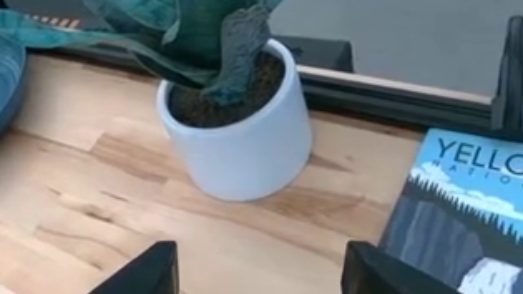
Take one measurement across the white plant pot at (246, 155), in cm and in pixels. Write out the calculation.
Actual size ≈ 9.2 cm
Edge pixels: (179, 152), (304, 104)
Apparent size = √((304 − 179)² + (152 − 104)²) = 134 px
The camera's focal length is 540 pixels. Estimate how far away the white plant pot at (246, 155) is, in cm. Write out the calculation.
Depth = focal length × actual size / apparent size = 540 × 9.2 / 134 = 37.1 cm
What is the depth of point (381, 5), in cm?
188.6
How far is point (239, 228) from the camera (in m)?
0.385
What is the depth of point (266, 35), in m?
0.314
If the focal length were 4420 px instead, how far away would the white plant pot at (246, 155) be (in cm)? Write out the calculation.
Depth = focal length × actual size / apparent size = 4420 × 9.2 / 134 = 303.5 cm
